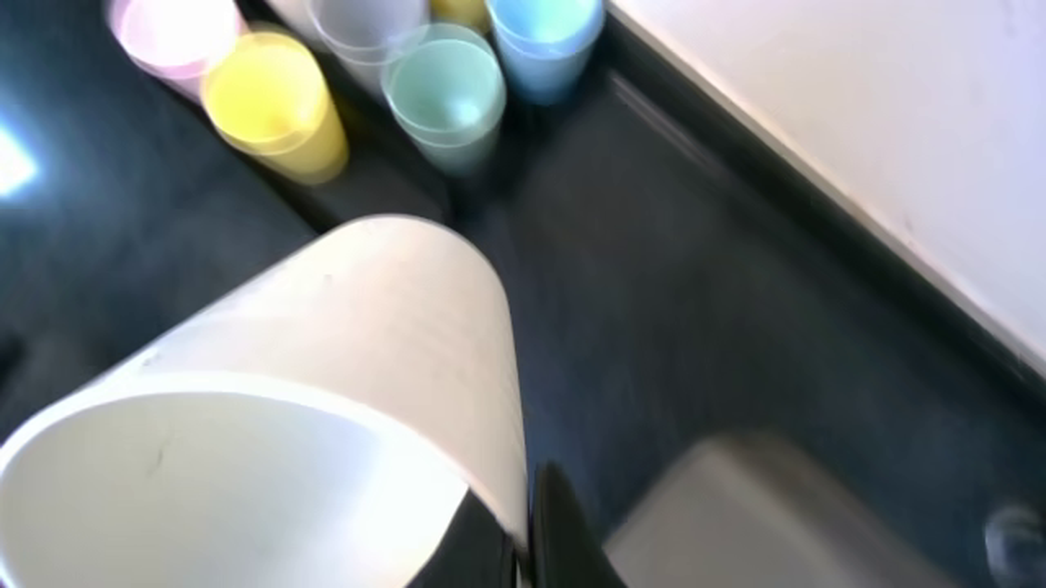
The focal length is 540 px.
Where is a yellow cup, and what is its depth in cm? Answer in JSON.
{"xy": [270, 108], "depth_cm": 35.6}
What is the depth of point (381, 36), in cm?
34.7
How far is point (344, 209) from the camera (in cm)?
41.1
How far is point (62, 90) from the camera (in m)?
0.420
